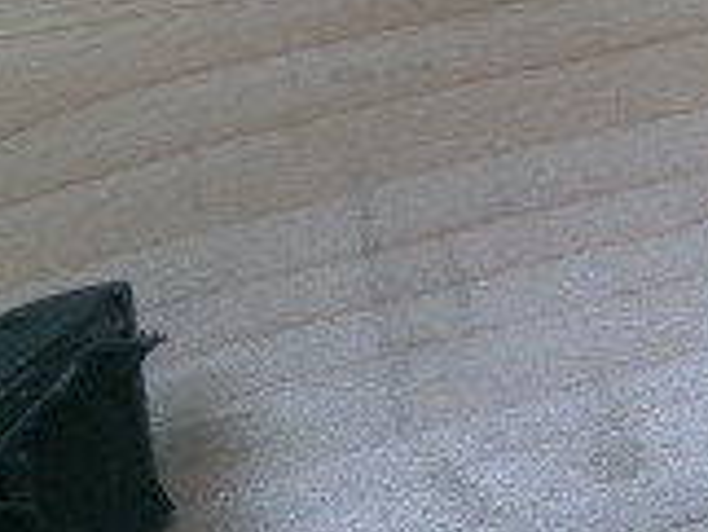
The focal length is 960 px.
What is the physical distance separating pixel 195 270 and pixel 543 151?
4.3 centimetres

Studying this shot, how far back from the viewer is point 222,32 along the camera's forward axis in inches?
5.02

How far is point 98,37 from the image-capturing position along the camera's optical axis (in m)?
0.130

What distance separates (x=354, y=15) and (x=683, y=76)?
0.043 meters

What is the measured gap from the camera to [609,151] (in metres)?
0.112

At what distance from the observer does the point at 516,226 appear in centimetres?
10.9

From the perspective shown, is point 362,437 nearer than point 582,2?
Yes

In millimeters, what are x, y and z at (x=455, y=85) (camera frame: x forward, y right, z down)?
(119, 13, -23)

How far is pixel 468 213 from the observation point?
11.1 cm

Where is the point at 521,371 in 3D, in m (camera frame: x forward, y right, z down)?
(0.102, 0.018, 0.011)

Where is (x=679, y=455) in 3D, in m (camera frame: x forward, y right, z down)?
(0.095, 0.034, 0.020)

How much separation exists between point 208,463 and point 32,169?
0.044 m

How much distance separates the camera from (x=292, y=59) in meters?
0.124

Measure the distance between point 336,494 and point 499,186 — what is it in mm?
40

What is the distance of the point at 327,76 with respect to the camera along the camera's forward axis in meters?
0.122

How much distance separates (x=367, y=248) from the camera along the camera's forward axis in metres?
0.111

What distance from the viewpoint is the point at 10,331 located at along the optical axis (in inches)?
3.28

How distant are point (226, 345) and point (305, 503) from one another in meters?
0.020

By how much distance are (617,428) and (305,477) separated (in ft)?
0.108

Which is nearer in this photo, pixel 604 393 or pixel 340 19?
pixel 604 393
